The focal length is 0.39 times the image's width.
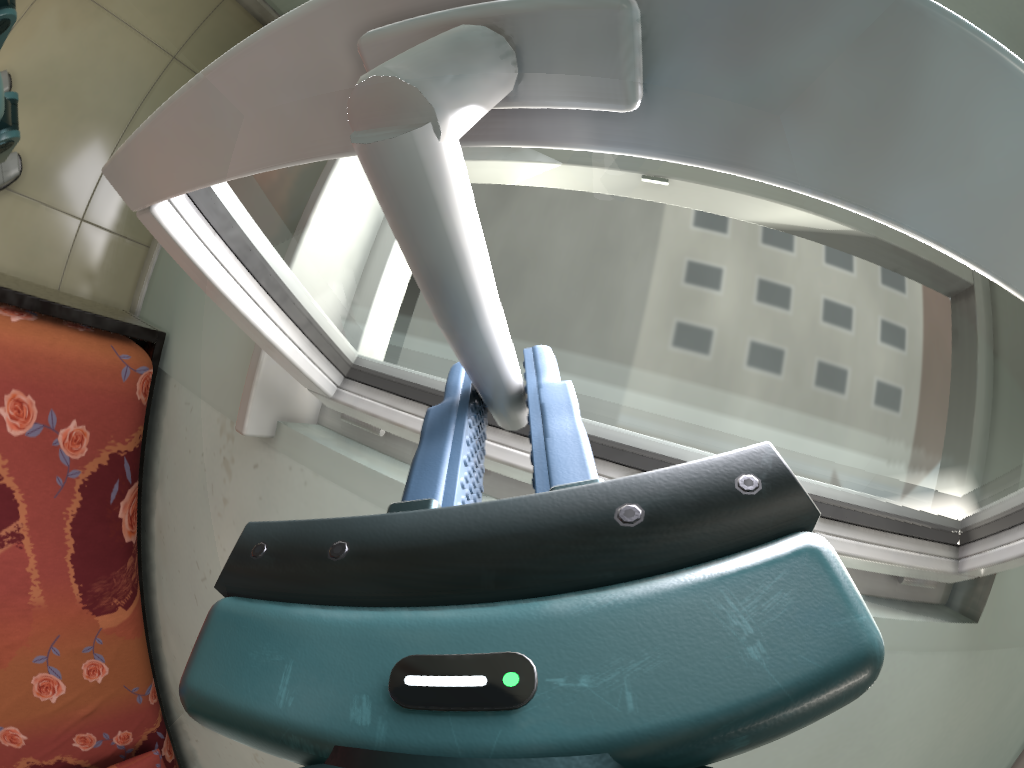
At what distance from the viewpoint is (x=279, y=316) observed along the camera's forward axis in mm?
388

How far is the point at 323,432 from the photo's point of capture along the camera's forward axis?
0.570m

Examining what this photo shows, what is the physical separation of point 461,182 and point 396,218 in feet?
0.044

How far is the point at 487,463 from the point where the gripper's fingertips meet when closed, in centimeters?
31.1

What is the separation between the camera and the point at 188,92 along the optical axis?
98mm

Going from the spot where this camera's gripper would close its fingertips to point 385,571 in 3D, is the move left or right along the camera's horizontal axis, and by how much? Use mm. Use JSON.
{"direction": "left", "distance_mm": 18}

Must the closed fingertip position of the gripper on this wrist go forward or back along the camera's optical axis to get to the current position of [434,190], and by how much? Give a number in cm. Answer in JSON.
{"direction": "back", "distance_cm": 9.2}

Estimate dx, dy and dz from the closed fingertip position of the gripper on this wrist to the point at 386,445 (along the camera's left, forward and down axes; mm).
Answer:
(182, 406, 94)

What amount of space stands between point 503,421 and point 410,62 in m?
0.120

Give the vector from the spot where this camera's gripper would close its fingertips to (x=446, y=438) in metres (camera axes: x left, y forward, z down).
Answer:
(0.015, -0.046, 0.018)

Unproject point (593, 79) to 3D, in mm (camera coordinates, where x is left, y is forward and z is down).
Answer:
(-17, 64, -63)

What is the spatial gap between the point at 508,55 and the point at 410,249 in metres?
0.045

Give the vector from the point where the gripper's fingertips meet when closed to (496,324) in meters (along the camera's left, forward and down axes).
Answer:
(0.001, -0.055, -0.012)

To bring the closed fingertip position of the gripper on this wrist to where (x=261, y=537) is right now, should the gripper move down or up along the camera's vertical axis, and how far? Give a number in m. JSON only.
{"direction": "down", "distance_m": 0.035}

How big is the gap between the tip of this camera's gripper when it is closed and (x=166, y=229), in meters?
0.338

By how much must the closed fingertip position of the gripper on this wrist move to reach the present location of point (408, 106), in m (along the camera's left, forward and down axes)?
(0.013, -0.104, -0.039)

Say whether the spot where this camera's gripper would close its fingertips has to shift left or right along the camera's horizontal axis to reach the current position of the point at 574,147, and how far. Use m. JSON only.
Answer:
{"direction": "right", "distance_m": 0.019}

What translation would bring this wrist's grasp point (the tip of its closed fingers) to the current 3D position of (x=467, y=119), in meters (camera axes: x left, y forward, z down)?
(0.005, -0.095, -0.042)

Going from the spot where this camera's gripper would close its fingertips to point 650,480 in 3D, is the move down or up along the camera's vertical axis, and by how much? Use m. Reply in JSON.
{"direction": "down", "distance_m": 0.019}

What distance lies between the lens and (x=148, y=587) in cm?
66.3
